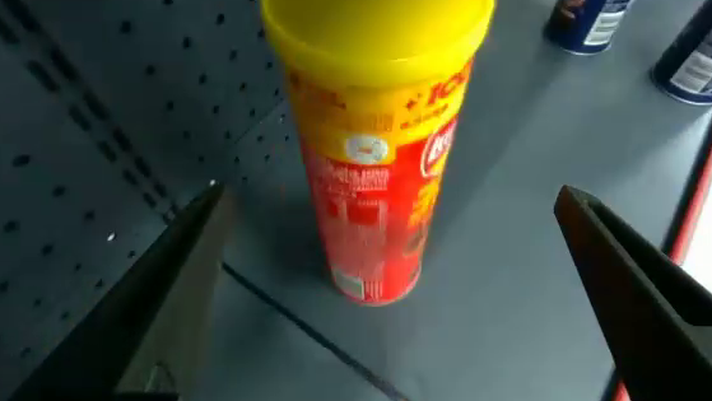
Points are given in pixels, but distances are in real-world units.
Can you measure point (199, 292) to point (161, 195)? Roughly 20.0cm.
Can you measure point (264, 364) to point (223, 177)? Roughly 13.8cm.
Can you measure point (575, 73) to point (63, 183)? Roughly 42.5cm.
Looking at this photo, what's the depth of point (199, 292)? Roughly 9.9cm.
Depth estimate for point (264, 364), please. Roughly 26.9cm.
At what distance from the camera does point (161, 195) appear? Roughly 27.6cm.
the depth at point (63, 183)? Roughly 22.0cm.
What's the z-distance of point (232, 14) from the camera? Roughly 25.6cm.
